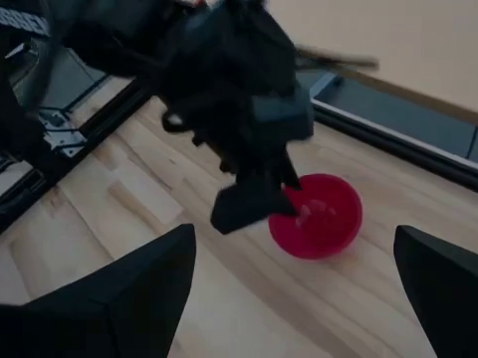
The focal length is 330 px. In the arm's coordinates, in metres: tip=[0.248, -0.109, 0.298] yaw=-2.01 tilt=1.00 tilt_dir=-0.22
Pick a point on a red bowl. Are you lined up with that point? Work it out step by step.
Red bowl: pixel (314, 234)
Where the gripper would land if it went straight down: (366, 350)
Offset right in the image ≈ -0.040 m
Offset up in the image ≈ 0.129 m
Image right, in the arm's axes = (cos(yaw), sin(yaw)) = (cos(-2.01), sin(-2.01)) = (-0.425, -0.905)
Image up, in the arm's axes = (-sin(yaw), cos(yaw)) = (0.905, -0.425)
Move = offset right · image right + offset up · image up = -0.040 · (-0.425, -0.905) + 0.129 · (0.905, -0.425) = (0.134, -0.019) m
Target = tip + move = (0.248, -0.109) + (0.134, -0.019) = (0.382, -0.128) m
Distance to move = √(0.134² + (-0.019)²) = 0.135 m
Lined up (within 0.02 m)? 0.135 ≥ 0.02, so no
